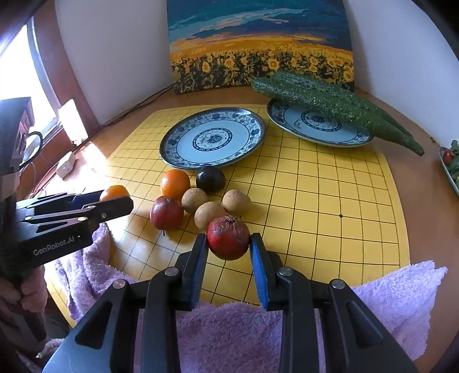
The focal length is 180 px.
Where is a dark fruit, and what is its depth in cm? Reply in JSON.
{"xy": [211, 180], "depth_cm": 16.6}
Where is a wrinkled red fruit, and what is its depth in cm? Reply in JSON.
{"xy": [228, 235], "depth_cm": 10.7}
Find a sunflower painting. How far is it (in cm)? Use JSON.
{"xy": [223, 43], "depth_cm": 32.5}
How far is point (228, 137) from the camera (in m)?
0.233
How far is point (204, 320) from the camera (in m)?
0.087
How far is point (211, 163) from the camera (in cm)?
20.1
